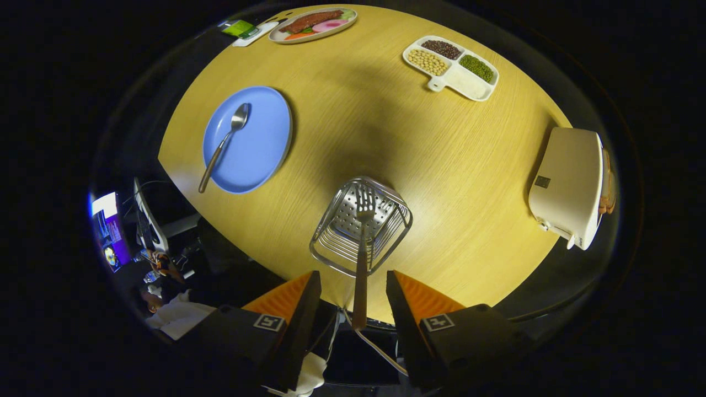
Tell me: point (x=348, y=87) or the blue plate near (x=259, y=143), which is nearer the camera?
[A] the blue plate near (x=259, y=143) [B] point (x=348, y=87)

B

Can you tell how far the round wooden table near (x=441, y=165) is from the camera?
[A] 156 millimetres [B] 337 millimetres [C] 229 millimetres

C

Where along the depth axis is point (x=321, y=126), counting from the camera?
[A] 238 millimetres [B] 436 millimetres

A

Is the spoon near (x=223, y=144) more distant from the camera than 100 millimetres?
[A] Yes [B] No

A

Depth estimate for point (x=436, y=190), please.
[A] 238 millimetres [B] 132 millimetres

A

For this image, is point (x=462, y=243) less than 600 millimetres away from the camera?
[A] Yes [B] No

A

